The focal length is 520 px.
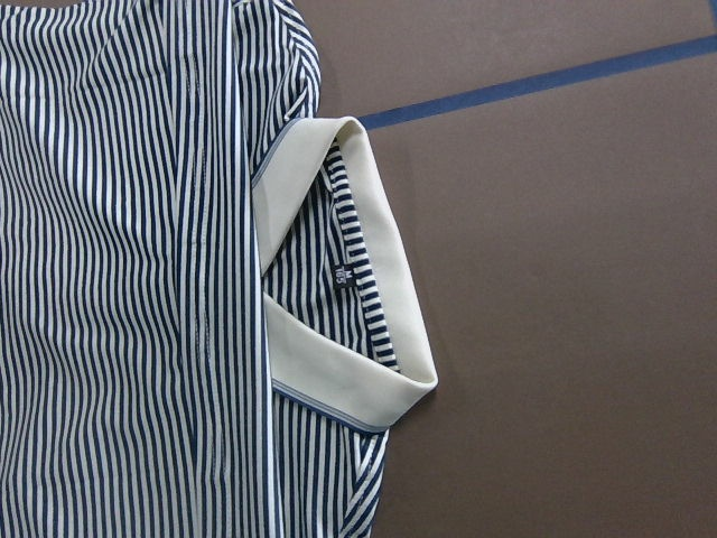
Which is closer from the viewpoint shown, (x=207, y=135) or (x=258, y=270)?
(x=258, y=270)

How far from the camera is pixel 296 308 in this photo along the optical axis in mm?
312

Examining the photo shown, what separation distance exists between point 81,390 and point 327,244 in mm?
186

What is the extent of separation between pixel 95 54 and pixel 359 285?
251 mm

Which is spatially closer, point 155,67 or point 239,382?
point 239,382

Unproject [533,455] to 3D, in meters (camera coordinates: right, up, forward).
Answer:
(0.093, -0.101, 0.278)

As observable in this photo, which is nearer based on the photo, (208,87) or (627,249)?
(627,249)

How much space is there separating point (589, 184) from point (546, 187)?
0.02 metres

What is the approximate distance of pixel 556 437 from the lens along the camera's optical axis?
278 millimetres

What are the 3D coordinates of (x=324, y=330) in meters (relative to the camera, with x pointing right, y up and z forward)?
(-0.021, -0.038, 0.310)

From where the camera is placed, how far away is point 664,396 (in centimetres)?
27.0

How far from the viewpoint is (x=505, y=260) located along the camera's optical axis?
0.29 meters

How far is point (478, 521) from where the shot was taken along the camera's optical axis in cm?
27.9

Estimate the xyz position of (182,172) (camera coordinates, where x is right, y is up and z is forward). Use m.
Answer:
(-0.113, 0.061, 0.329)

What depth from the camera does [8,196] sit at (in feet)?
1.19

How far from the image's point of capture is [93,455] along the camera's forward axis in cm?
32.1

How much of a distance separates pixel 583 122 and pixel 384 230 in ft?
0.42

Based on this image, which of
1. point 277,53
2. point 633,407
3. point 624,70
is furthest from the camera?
point 277,53

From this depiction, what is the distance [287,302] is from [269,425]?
0.236ft

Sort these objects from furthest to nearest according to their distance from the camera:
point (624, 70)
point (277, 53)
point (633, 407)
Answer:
point (277, 53) → point (624, 70) → point (633, 407)

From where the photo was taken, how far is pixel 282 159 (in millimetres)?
315

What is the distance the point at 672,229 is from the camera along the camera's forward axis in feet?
0.92

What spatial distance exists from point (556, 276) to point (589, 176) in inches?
2.37
